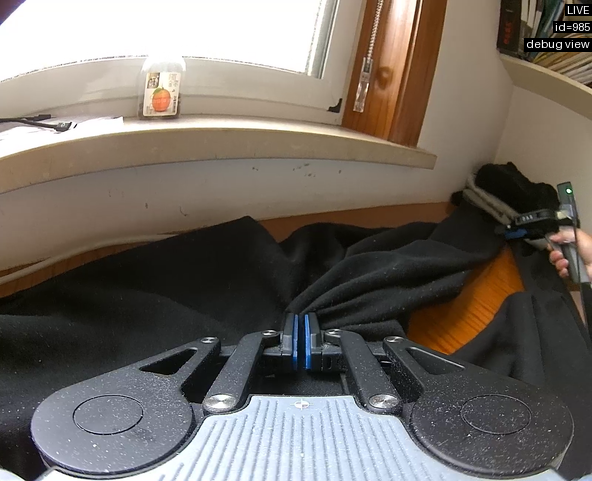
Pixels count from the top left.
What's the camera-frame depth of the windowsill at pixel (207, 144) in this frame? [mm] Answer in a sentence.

The windowsill at pixel (207, 144) lies at roughly 204 millimetres from the camera.

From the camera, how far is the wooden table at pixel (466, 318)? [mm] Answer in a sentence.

The distance between the camera and the wooden table at pixel (466, 318) comes out to 239 millimetres.

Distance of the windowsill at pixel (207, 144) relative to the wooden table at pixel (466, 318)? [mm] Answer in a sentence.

The distance of the wooden table at pixel (466, 318) from the windowsill at pixel (207, 144) is about 287 millimetres.

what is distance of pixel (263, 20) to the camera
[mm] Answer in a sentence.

Seen from the camera, pixel (263, 20) lies at a depth of 295 millimetres.

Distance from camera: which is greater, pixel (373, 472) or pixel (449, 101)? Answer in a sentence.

Between pixel (449, 101) and pixel (373, 472), the one that lies farther from the camera is pixel (449, 101).

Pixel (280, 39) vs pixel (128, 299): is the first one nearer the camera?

no

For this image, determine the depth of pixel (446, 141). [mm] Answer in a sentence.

Pixel (446, 141) sits 496 millimetres from the camera.

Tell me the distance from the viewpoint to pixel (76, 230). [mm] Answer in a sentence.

The estimated depth of pixel (76, 230) from the camera is 185 millimetres.

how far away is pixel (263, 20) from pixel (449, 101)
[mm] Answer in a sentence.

The segment joining pixel (449, 101) and pixel (263, 20) has a length of 377 millimetres.

